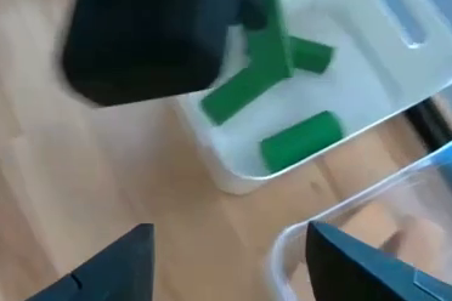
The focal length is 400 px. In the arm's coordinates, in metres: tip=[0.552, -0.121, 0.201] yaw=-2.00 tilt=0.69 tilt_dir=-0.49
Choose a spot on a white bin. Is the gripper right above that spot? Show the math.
White bin: at (390, 71)
Going straight down, the gripper lands at: (196, 280)
Gap right in the picture ≈ 0.169 m
Gap up in the picture ≈ 0.176 m
Picture right, in the arm's axes = (cos(yaw), sin(yaw)) = (cos(-2.00), sin(-2.00)) = (-0.416, -0.909)
Picture up, in the arm's axes = (-sin(yaw), cos(yaw)) = (0.909, -0.416)
Move = gap right * picture right + gap up * picture up = 0.169 * (-0.416, -0.909) + 0.176 * (0.909, -0.416) = (0.090, -0.227) m
New position = tip + move = (0.552, -0.121) + (0.090, -0.227) = (0.642, -0.348) m
Length of the move = sqrt(0.090^2 + (-0.227)^2) = 0.244 m
Lined up (within 0.02 m)? 0.244 >= 0.02, so no
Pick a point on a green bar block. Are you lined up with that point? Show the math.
Green bar block: at (315, 134)
Going straight down, the gripper lands at: (196, 280)
Gap right in the picture ≈ 0.092 m
Gap up in the picture ≈ 0.109 m
Picture right, in the arm's axes = (cos(yaw), sin(yaw)) = (cos(-2.00), sin(-2.00)) = (-0.416, -0.909)
Picture up, in the arm's axes = (-sin(yaw), cos(yaw)) = (0.909, -0.416)
Move = gap right * picture right + gap up * picture up = 0.092 * (-0.416, -0.909) + 0.109 * (0.909, -0.416) = (0.061, -0.129) m
New position = tip + move = (0.552, -0.121) + (0.061, -0.129) = (0.613, -0.250) m
Length of the move = sqrt(0.061^2 + (-0.129)^2) = 0.143 m
Lined up (within 0.02 m)? 0.143 >= 0.02, so no
